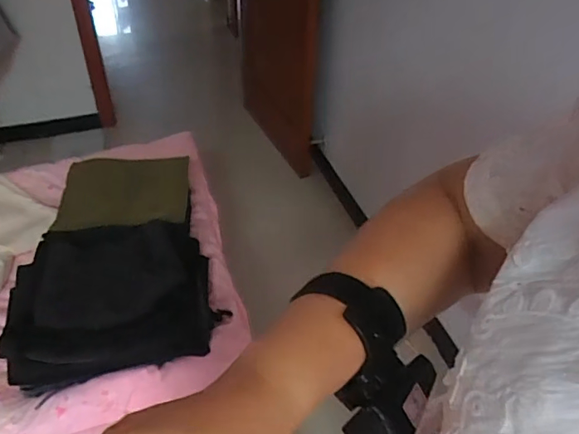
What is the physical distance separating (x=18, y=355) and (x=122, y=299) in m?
0.201

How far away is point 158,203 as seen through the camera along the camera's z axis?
109.1cm

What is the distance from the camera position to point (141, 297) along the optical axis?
0.775 meters

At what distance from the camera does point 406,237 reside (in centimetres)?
34.0

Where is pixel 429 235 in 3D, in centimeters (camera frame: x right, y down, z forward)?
(8.7, 1.2, 33.9)

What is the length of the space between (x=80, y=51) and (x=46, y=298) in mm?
1627

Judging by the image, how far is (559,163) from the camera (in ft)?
0.879

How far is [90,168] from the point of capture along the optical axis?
1.070m

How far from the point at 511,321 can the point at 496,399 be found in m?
0.035

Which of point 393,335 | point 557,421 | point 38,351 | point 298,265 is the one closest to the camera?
point 557,421

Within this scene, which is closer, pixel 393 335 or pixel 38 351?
pixel 393 335

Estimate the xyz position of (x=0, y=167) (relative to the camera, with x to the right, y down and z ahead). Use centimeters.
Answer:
(-144.0, -24.9, 230.5)

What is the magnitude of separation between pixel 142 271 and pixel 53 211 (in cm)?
47.4

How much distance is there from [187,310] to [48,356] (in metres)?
0.254

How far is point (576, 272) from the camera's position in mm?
219

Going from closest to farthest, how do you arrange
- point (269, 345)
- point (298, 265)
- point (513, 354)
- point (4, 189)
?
point (513, 354) < point (269, 345) < point (4, 189) < point (298, 265)

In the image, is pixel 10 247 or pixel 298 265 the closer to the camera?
pixel 10 247

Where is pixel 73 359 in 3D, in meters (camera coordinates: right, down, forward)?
(-0.361, 0.238, 0.783)

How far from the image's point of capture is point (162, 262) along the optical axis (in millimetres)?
802

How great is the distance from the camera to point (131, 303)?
30.59 inches

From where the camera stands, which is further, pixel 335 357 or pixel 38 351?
pixel 38 351

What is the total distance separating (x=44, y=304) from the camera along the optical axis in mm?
802

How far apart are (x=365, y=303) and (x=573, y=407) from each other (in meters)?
0.132
